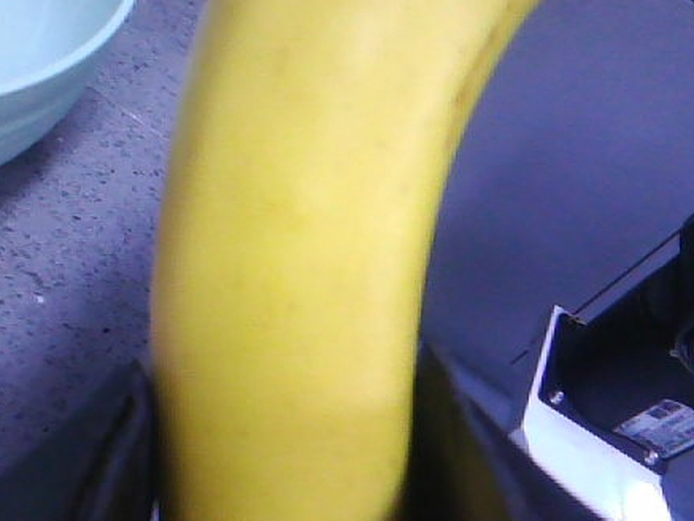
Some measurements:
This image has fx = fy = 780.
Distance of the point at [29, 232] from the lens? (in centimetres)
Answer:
Approximately 30.5 cm.
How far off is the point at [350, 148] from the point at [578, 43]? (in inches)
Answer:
Approximately 35.9 in.
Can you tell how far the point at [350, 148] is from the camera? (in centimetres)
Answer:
Approximately 9.6 cm.
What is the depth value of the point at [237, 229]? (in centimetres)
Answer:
Approximately 9.6 cm.
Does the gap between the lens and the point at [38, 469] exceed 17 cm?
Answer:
Nope.
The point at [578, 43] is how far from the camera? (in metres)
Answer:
Approximately 0.934 m.
